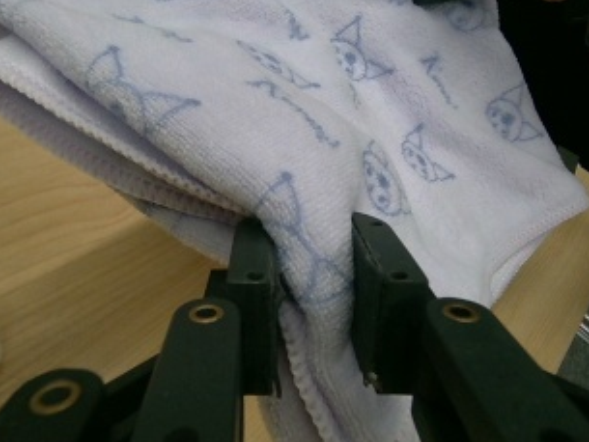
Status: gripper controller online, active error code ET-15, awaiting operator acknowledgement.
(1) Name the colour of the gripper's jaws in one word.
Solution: Black
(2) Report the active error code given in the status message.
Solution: ET-15
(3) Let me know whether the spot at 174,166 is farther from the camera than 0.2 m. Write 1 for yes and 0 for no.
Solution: 0
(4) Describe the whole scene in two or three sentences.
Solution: A dark two-jawed gripper is pinching a pale, soft cloth printed with blue cartoon faces and lettering. The cloth is bunched between the jaws and spreads out behind them. Below it is a light wood-grain surface.
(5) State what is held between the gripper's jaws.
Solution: A folded, pale printed cloth
